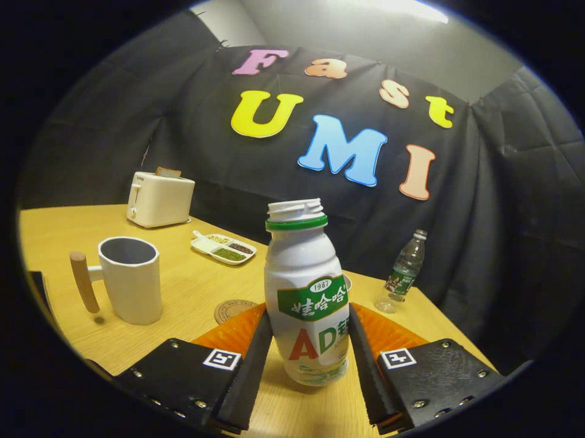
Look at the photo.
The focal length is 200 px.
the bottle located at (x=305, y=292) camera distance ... 100 millimeters.
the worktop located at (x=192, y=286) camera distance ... 326 millimeters.
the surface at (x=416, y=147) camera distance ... 785 millimeters.
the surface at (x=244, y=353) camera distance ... 74 millimeters.
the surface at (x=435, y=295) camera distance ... 690 millimeters.
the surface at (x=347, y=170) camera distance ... 824 millimeters.
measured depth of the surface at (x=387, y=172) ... 809 millimeters.
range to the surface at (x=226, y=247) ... 563 millimeters.
